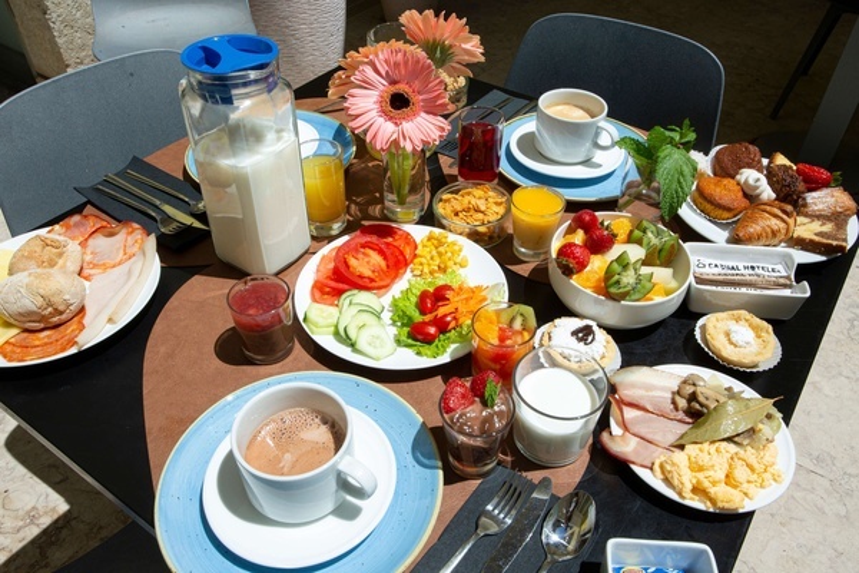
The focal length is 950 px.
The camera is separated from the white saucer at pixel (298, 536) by 80.1 centimetres.
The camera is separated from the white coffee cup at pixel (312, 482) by 76.7 centimetres.
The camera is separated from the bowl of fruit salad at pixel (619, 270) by 98.1 centimetres.
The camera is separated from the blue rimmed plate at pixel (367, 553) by 79.9 centimetres.
